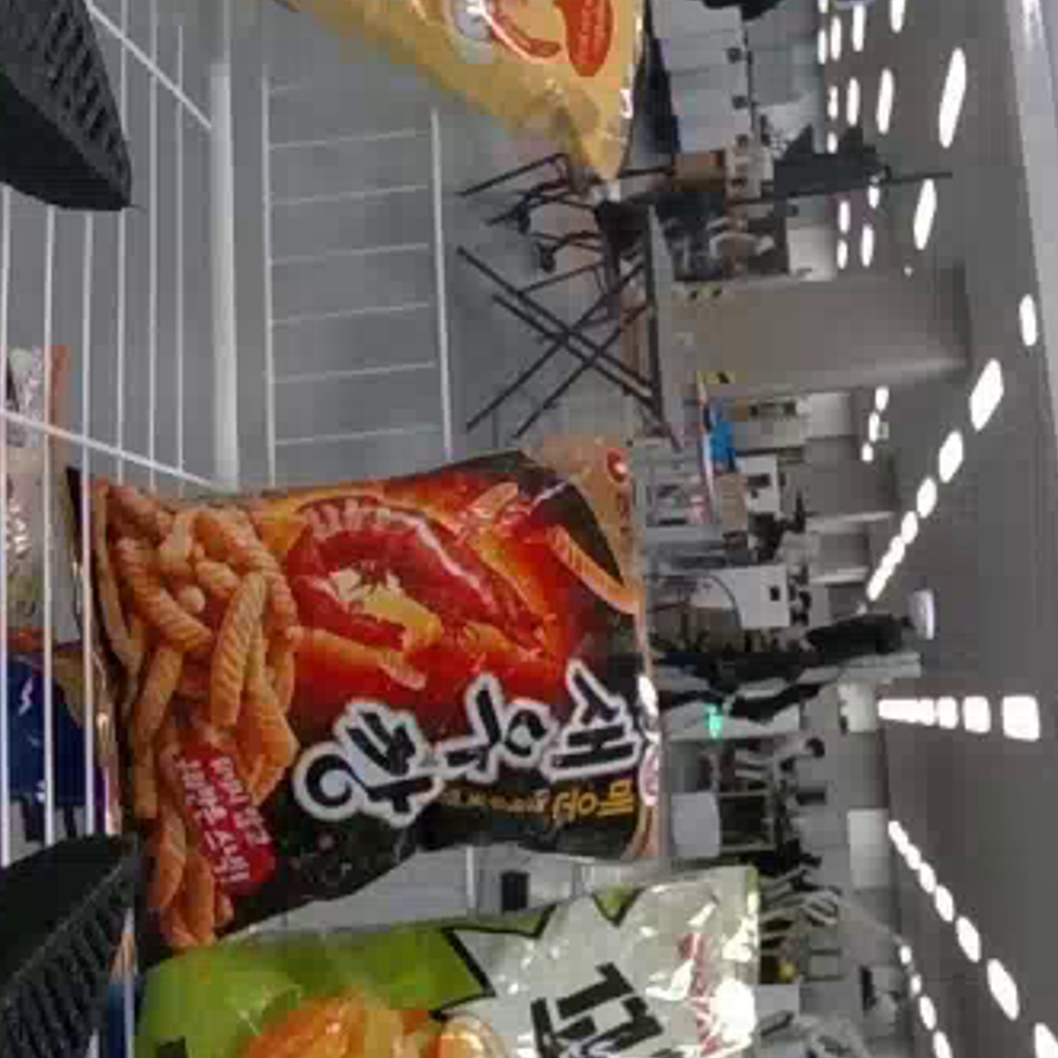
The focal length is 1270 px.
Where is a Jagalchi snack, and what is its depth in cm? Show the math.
Position in the image: (369, 676)
Opposite edges: (120, 712), (638, 658)
Size in pixels = sqrt((638 - 120)^2 + (712 - 658)^2) = 521 px
Physical size ≈ 18.1 cm
Depth = focal length * physical size / size in pixels = 1270 * 18.1 / 521 = 44.1 cm
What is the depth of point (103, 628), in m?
0.430
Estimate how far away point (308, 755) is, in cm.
42.6
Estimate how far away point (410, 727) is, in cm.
43.2
